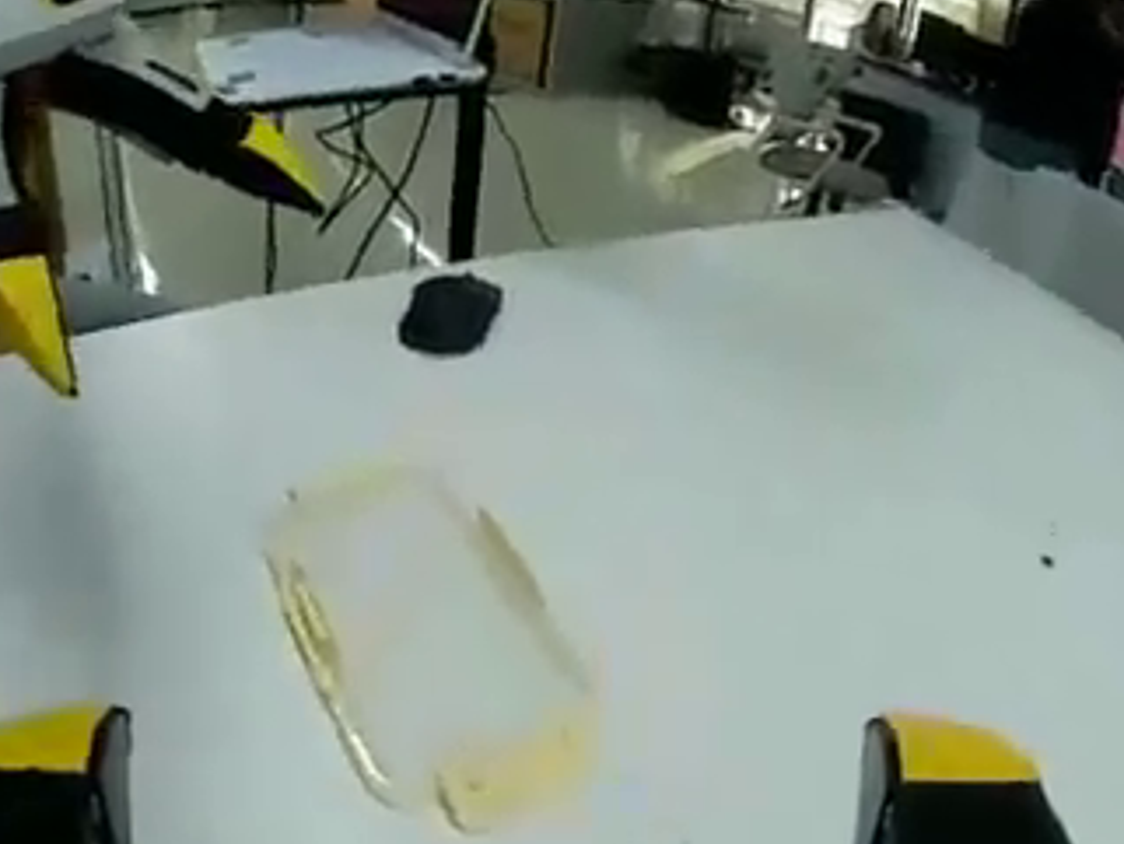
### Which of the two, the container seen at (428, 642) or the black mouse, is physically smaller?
the black mouse

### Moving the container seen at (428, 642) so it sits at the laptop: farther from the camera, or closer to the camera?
farther

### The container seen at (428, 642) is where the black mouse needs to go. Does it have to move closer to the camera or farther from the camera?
closer

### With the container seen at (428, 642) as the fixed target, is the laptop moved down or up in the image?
down

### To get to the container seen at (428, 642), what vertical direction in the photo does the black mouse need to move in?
down

